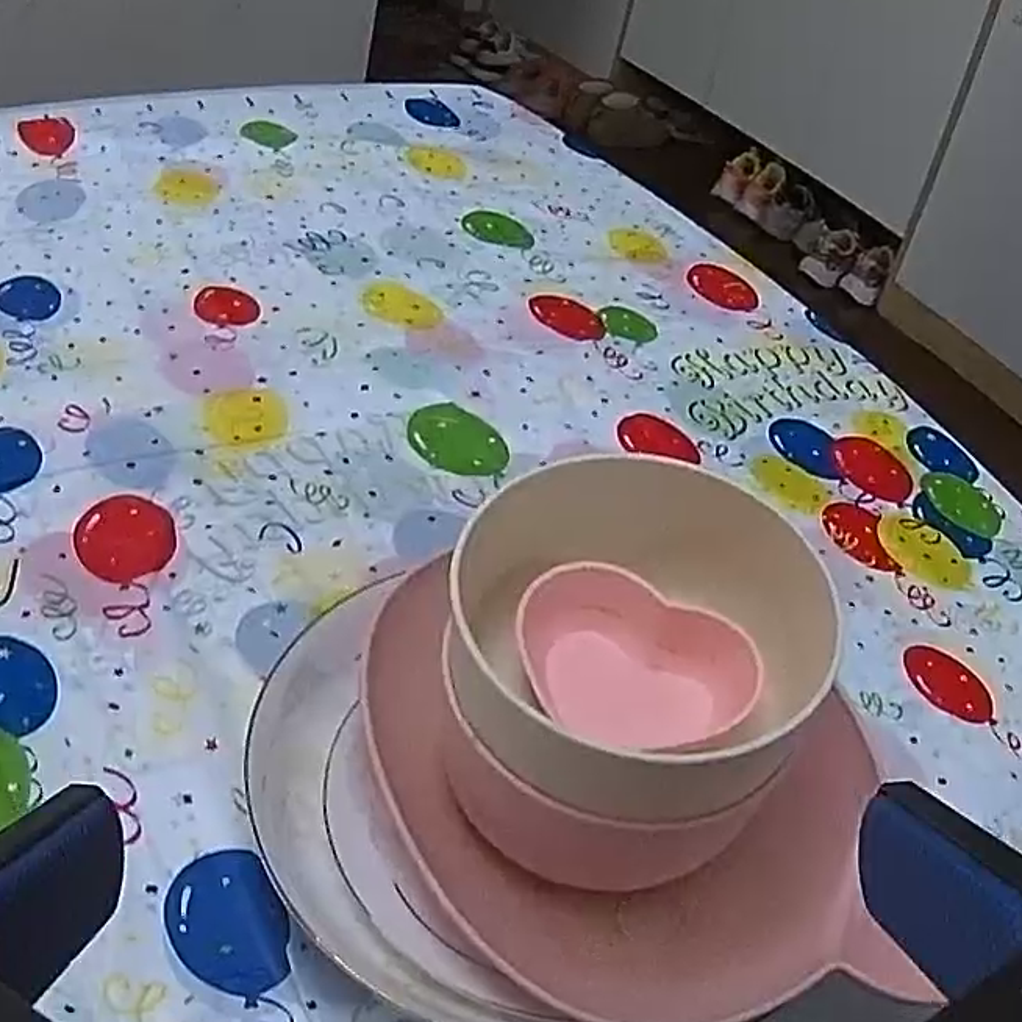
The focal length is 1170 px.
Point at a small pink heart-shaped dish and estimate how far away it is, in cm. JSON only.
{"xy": [641, 661], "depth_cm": 36.2}
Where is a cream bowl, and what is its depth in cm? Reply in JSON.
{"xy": [507, 602], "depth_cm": 35.5}
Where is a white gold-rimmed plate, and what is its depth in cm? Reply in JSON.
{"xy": [289, 835], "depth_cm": 34.6}
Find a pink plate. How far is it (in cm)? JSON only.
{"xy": [663, 958], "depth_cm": 33.9}
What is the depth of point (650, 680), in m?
0.360
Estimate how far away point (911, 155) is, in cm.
224.4
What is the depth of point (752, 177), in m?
2.645
